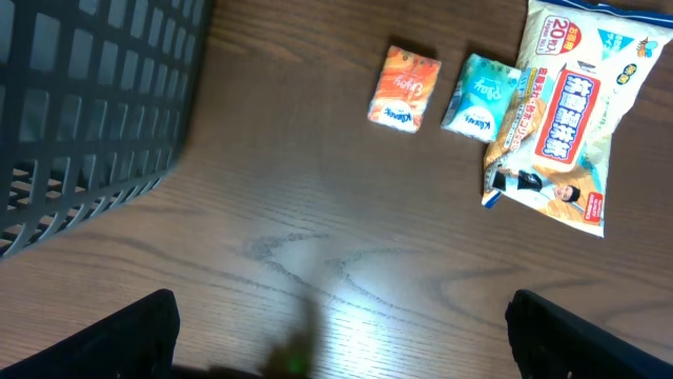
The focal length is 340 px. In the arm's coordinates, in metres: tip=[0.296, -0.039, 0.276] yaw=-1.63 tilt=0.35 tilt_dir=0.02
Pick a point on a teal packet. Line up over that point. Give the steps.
Teal packet: pixel (489, 79)
Spot straight below the gripper: (345, 193)
Offset right in the picture ≈ 0.136 m
Offset up in the picture ≈ 0.116 m
Picture right, in the arm's axes = (cos(yaw), sin(yaw)) = (cos(-1.63), sin(-1.63)) = (-0.059, -0.998)
Picture up, in the arm's axes = (-sin(yaw), cos(yaw)) = (0.998, -0.059)
Move = offset right × picture right + offset up × picture up = 0.136 × (-0.059, -0.998) + 0.116 × (0.998, -0.059) = (0.108, -0.143) m
New position = tip + move = (0.296, -0.039) + (0.108, -0.143) = (0.404, -0.182) m
Distance to move = √(0.108² + (-0.143)²) = 0.179 m
Lined up to begin with (within 0.02 m)? 0.179 ≥ 0.02, so no
